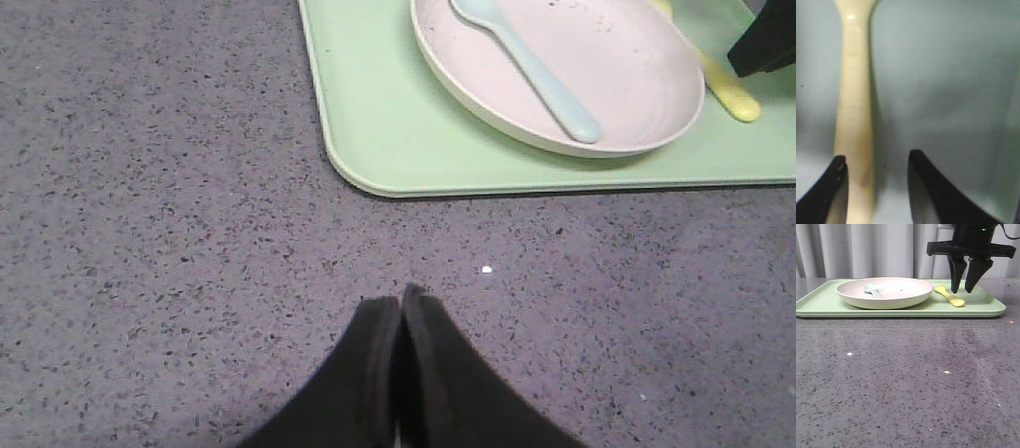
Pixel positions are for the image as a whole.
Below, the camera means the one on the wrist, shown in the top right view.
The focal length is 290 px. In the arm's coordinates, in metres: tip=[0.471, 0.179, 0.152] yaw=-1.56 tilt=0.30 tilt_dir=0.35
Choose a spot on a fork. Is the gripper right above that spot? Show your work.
Fork: at (854, 95)
Going straight down, the gripper lands at: (888, 155)
Error right in the image ~ -0.015 m
Error up in the image ~ 0.031 m
Image right, in the arm's axes = (cos(yaw), sin(yaw)) = (cos(-1.56), sin(-1.56)) = (0.011, -1.000)
Image up, in the arm's axes = (-sin(yaw), cos(yaw)) = (1.000, 0.011)
Move = error right * image right + error up * image up = -0.015 * (0.011, -1.000) + 0.031 * (1.000, 0.011) = (0.031, 0.015) m
Target = tip + move = (0.471, 0.179) + (0.031, 0.015) = (0.502, 0.194) m
Distance to move = sqrt(0.031**2 + 0.015**2) = 0.034 m
Lined up (within 0.02 m)? 0.034 >= 0.02, so no
